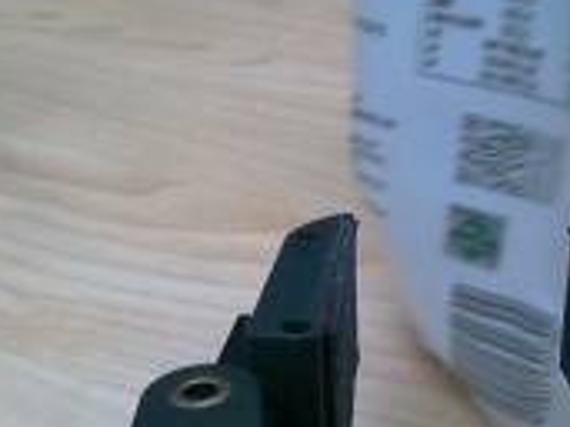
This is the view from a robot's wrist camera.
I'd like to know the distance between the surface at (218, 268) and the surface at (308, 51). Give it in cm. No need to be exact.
15 cm
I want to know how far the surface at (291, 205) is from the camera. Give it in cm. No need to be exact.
25 cm
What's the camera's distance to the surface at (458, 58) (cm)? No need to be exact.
13 cm
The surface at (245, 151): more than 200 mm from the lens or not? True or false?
true
